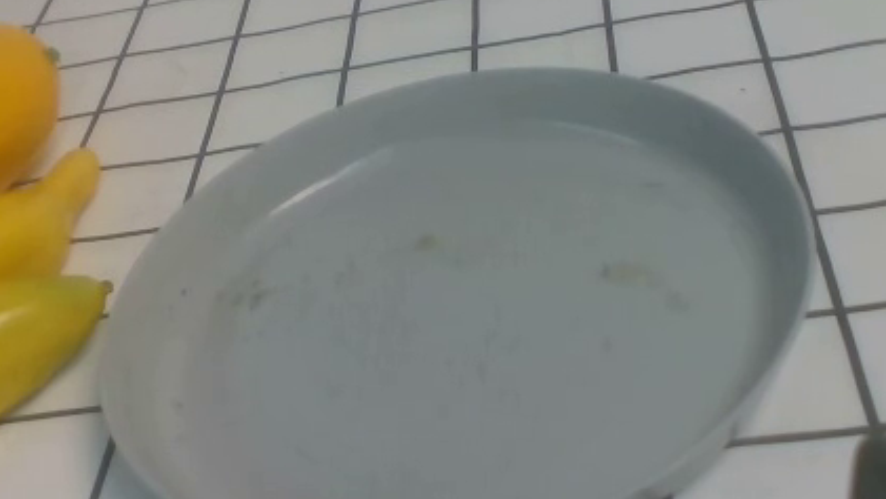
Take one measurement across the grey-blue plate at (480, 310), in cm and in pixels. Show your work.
Actual span ≈ 19.1 cm
Edges: (109, 428), (808, 224)
Span in the image = √((808 - 109)² + (428 - 224)²) = 728 px
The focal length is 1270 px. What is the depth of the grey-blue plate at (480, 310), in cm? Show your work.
Distance = focal length · actual span / span in the image = 1270 · 19.1 / 728 = 33.3 cm
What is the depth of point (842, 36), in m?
0.426
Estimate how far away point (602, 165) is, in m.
0.397
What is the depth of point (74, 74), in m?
0.519
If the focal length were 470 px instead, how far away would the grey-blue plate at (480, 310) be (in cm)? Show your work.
Distance = focal length · actual span / span in the image = 470 · 19.1 / 728 = 12.3 cm
